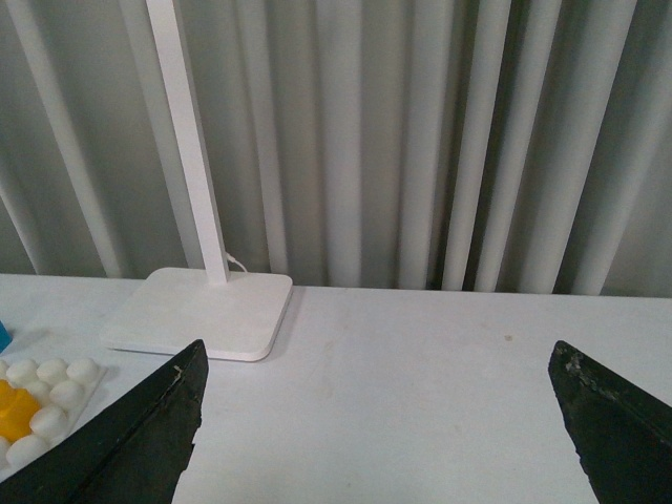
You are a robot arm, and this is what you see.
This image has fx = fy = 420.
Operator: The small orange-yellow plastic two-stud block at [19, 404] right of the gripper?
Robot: No
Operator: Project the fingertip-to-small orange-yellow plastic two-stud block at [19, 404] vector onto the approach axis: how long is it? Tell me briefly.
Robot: 6.8 in ahead.
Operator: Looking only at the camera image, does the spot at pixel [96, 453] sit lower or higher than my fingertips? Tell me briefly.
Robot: In the camera image, the spot at pixel [96, 453] appears lower than the fingertips.
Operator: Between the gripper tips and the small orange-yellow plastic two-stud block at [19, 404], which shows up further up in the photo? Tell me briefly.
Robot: The gripper tips are further up in the photo.
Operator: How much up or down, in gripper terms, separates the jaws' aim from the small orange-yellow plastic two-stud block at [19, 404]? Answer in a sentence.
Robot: Go 8.8 in down.
